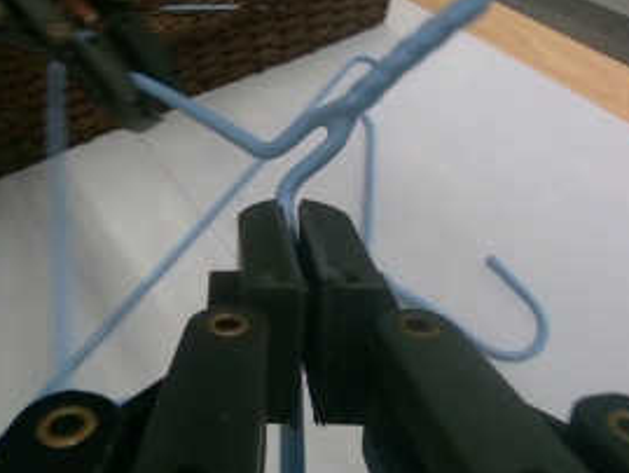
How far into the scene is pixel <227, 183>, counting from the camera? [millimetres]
The depth is 337 mm.
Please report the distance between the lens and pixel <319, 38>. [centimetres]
It's roughly 42.5 cm from the lens.
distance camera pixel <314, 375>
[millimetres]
Roughly 82 mm.
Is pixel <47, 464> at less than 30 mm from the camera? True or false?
False.
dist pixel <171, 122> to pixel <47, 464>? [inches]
Best guess: 13.7 in.
